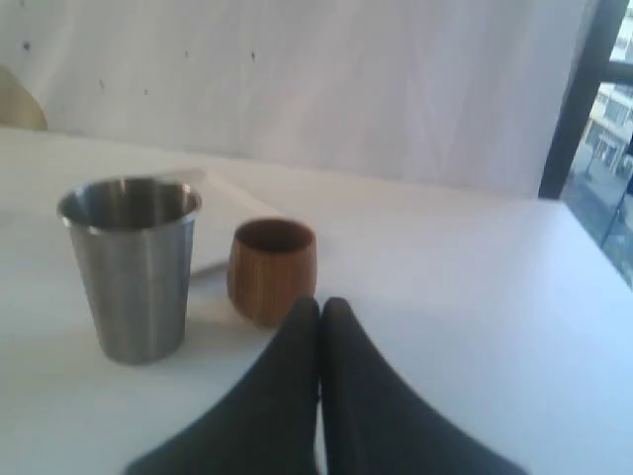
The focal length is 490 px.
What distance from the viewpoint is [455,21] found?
25.32 inches

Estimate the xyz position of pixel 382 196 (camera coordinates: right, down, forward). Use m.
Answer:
(0.095, -0.028, 0.689)

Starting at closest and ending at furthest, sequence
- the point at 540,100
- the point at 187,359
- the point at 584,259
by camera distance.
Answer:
the point at 187,359 → the point at 584,259 → the point at 540,100

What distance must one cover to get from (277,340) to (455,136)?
0.667 metres

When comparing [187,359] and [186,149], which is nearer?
[187,359]

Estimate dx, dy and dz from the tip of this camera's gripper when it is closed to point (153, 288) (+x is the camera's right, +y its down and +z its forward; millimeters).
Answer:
(-107, 13, 198)

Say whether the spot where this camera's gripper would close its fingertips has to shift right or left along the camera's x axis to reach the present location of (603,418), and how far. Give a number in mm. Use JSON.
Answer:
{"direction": "right", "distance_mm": 201}

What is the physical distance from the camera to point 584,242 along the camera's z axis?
60.8 centimetres

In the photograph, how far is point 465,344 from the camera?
40.7cm

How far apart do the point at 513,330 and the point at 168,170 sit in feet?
1.647

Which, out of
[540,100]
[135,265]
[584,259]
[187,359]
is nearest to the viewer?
[135,265]

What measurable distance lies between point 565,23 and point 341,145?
0.331 metres

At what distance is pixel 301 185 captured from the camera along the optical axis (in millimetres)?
700

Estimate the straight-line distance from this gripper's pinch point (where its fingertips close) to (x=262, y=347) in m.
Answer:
0.273

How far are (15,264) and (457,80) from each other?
571mm

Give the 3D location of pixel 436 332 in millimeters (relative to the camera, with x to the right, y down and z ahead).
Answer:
(103, 99, 417)

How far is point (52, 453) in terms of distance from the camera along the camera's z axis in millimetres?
283

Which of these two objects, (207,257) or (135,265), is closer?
(135,265)

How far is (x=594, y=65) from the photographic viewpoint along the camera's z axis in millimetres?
656

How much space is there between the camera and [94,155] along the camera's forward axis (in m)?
0.734

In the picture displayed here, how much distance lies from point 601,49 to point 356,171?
1.192 ft

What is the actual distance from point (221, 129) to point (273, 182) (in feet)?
0.440

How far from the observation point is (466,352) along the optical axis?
0.398 m

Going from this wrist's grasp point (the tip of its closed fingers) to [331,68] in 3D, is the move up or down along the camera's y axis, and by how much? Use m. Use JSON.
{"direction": "up", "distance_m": 0.243}

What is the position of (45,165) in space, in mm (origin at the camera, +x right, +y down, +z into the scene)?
(-374, -70, 682)

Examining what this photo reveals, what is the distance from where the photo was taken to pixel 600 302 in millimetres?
487

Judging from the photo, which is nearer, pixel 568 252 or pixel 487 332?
pixel 487 332
